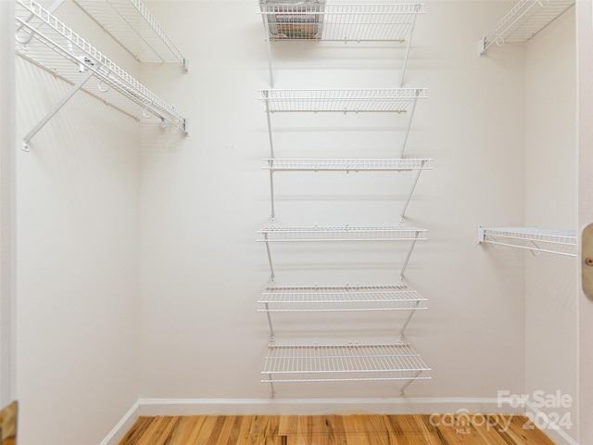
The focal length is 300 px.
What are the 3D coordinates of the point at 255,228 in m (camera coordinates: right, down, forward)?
(-0.24, 0.04, 1.74)

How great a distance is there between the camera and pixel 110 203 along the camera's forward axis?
1.47 metres

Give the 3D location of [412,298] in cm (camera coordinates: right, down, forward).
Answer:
(65, 42, 165)

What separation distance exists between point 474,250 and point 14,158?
1962 millimetres

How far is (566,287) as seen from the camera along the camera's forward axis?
4.84ft

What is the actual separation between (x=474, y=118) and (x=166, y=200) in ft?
6.13

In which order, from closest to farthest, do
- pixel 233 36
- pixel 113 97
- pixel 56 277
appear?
pixel 56 277, pixel 113 97, pixel 233 36

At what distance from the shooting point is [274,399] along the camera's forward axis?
68.0 inches

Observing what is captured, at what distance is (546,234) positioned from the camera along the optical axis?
1277 millimetres

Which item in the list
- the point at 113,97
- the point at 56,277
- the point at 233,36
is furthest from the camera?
the point at 233,36

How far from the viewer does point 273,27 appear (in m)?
1.60

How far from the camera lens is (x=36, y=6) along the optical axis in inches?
29.7

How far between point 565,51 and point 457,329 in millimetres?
1550

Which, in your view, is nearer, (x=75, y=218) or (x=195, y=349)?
(x=75, y=218)

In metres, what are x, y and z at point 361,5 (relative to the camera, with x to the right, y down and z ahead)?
(0.34, -1.12, 1.52)

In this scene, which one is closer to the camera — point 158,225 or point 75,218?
point 75,218

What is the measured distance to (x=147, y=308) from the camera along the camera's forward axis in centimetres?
174

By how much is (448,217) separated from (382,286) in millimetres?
563

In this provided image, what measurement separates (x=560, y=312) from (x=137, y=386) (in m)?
2.33

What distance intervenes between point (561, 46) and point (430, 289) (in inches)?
55.8

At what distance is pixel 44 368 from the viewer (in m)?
1.08

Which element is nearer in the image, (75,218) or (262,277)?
(75,218)

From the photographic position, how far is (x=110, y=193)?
1.47 meters
